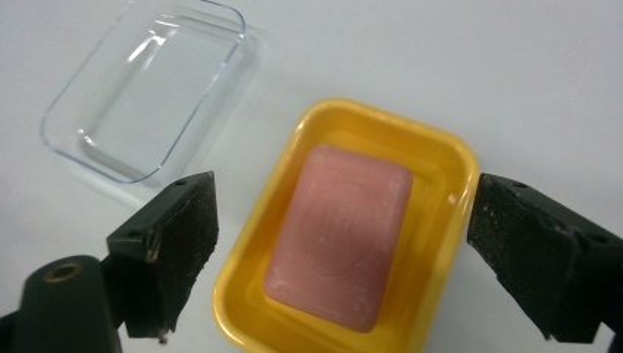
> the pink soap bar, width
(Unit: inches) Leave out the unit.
2.0
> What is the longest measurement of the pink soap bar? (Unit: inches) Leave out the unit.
3.0
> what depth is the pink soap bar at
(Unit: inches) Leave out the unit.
5.4
